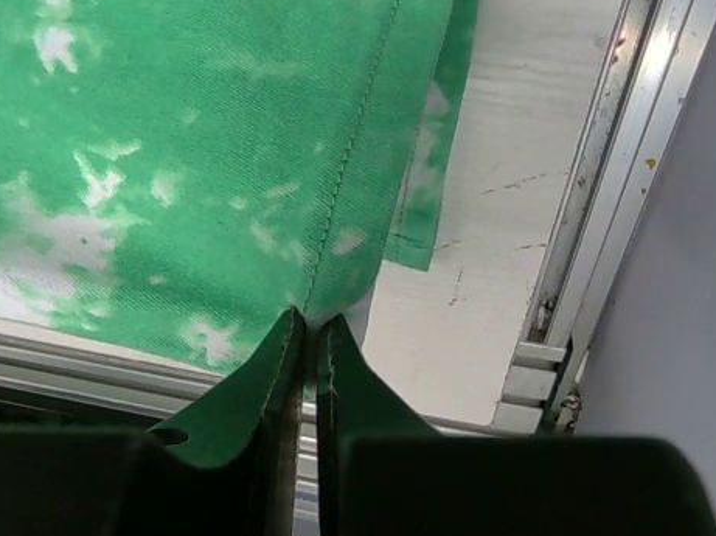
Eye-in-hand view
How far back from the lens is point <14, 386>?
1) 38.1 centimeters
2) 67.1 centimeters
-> 1
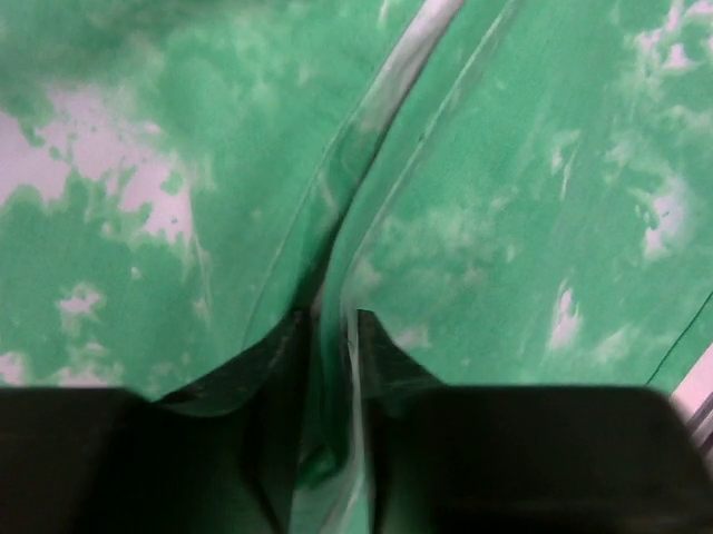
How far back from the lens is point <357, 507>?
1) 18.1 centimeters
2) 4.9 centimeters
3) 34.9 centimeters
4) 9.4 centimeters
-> 1
